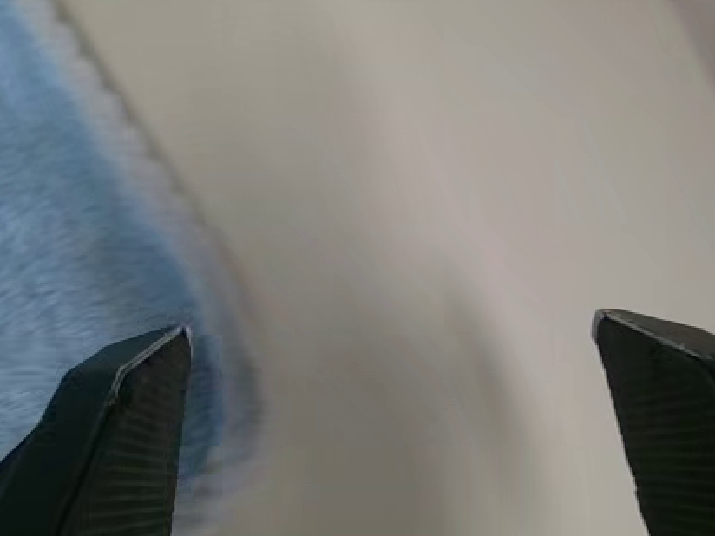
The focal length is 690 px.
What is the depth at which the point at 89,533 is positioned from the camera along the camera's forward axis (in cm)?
6.0

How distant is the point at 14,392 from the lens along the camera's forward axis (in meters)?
0.10

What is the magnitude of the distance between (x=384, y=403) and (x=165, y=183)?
6.7cm

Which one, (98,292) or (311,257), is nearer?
(98,292)

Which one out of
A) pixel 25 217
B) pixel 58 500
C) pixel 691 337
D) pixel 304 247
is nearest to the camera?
pixel 58 500

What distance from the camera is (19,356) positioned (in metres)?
0.11

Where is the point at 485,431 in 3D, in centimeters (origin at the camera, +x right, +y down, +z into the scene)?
(3.1, 4.0, 16.8)

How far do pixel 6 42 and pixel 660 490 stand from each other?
0.14m

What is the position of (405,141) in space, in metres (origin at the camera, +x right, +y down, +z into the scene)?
(0.013, -0.036, 0.198)

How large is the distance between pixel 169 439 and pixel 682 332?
6.5 cm

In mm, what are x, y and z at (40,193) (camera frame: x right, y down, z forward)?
(-57, -13, 122)

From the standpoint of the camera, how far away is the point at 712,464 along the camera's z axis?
0.07m

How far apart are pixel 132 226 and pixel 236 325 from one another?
27 millimetres

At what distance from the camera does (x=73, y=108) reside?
0.13 metres

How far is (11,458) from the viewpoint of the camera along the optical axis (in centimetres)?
6.2

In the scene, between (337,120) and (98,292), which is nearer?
(98,292)

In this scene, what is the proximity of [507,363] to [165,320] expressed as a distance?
9.7 centimetres

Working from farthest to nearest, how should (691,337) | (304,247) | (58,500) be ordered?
(304,247)
(691,337)
(58,500)

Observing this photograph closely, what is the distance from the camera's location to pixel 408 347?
167mm

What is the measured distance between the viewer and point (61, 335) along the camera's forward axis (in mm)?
112

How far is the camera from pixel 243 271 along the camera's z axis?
14.2 cm

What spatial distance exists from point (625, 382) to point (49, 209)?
99 millimetres
